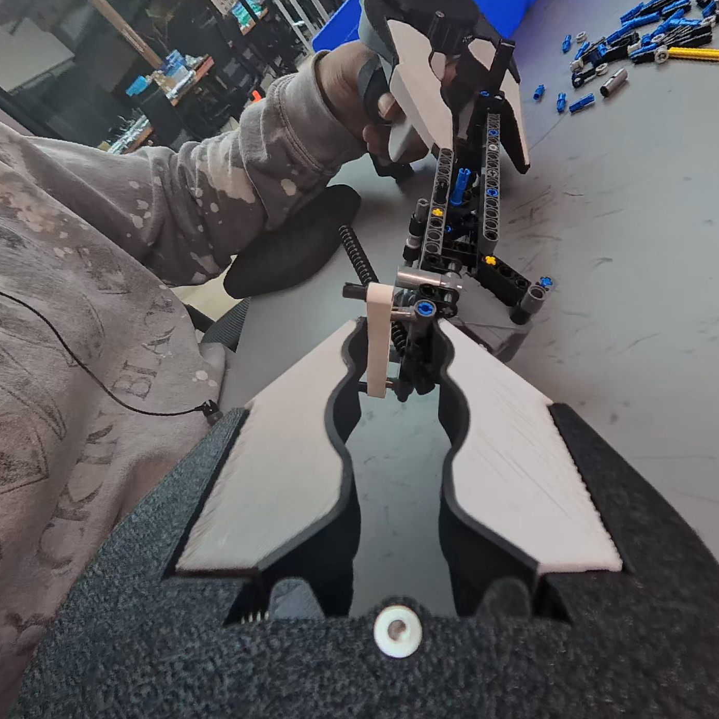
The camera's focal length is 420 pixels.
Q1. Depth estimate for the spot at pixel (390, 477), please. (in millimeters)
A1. The depth is 202 mm.

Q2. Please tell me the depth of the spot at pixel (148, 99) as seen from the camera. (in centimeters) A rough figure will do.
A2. Maybe 304 cm.

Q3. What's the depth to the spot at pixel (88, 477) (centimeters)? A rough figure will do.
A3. The camera is 29 cm from the spot at pixel (88, 477).

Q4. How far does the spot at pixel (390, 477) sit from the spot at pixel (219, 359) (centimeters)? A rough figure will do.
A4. Somewhere around 26 cm.

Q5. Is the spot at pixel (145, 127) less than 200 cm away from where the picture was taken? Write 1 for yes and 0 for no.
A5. 0

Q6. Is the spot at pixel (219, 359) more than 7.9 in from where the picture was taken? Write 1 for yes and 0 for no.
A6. 1

